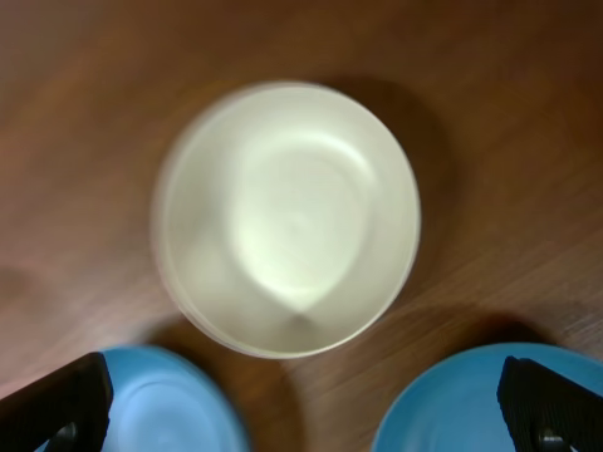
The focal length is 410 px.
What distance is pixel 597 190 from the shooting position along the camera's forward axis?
0.28 metres

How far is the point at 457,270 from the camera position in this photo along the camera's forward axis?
30.8cm

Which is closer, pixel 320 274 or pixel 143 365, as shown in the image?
pixel 320 274

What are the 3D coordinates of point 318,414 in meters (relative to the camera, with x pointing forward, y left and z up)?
(0.330, -0.014, -0.153)

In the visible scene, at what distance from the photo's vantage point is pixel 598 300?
0.923 feet

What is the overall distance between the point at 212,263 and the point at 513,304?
9.39 inches

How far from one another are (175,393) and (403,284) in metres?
0.22

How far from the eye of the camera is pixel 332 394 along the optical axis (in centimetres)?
32.8

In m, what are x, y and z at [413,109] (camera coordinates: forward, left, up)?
(0.325, -0.091, 0.094)

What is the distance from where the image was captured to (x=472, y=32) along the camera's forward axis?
31.6cm

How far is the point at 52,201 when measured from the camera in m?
0.42

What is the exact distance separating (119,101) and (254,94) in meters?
0.17

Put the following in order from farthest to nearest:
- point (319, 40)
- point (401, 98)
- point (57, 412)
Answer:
point (319, 40) → point (401, 98) → point (57, 412)

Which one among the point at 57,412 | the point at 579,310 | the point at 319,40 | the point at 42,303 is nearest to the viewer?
the point at 57,412

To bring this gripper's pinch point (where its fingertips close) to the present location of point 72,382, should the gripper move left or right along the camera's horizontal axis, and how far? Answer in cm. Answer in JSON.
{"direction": "left", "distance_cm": 4.8}

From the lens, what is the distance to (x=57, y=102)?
1.387ft

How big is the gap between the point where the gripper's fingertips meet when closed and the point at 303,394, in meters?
0.26

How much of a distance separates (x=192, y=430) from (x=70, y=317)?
0.16 metres

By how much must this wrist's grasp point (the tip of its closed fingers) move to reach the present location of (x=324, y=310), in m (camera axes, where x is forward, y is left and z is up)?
(0.233, -0.016, -0.034)

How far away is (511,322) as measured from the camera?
0.30 metres

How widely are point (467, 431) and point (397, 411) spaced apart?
0.06 meters

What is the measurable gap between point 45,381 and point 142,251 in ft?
1.05

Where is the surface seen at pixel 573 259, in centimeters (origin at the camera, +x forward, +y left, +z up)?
(28.7, -19.8, -2.4)

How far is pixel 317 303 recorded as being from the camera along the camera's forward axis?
0.33 m

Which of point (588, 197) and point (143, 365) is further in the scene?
point (143, 365)

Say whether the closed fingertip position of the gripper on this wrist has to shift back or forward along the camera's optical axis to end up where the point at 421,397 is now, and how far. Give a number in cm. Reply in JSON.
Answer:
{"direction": "forward", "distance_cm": 19.7}

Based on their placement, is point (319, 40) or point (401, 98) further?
point (319, 40)
